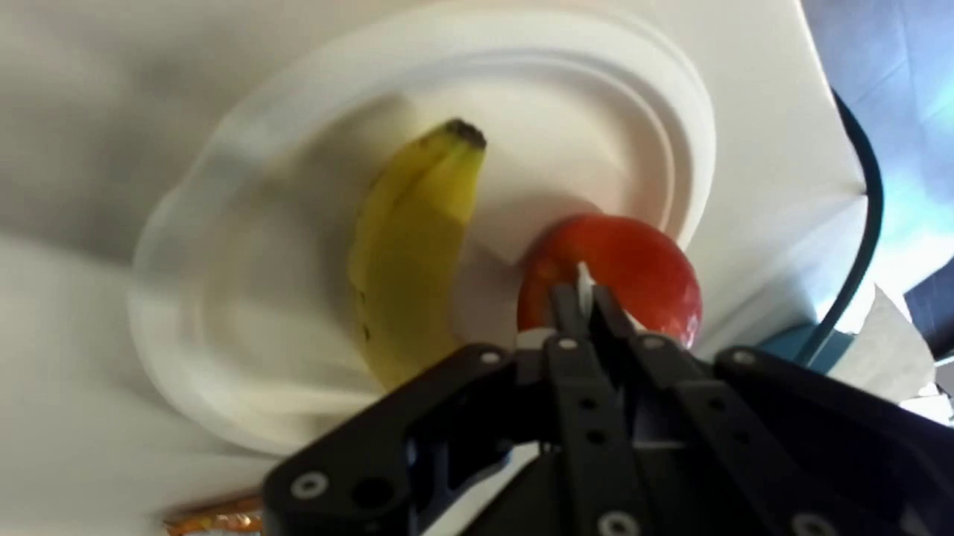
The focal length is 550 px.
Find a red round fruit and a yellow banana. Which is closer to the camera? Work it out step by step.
Red round fruit: pixel (637, 263), depth ≈ 19.8 cm
Yellow banana: pixel (419, 203), depth ≈ 15.5 cm
Depths: 15.5 < 19.8
Closer: yellow banana
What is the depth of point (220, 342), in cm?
20.0
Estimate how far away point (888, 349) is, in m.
0.37
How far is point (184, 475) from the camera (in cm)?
26.1
